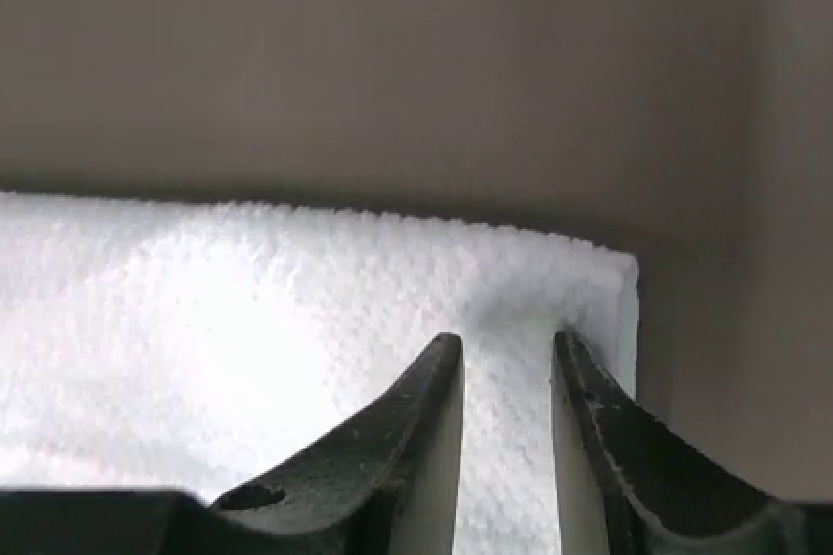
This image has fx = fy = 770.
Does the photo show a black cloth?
No.
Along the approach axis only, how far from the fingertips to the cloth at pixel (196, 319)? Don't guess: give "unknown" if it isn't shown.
Roughly 2.2 cm ahead of the tips.
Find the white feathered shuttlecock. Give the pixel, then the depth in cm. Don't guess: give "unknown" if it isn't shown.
unknown
